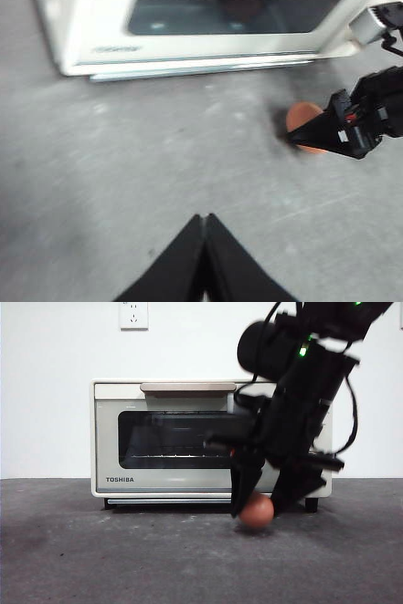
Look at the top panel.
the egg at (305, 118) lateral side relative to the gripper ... right
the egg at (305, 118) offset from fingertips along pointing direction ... 31.2 centimeters
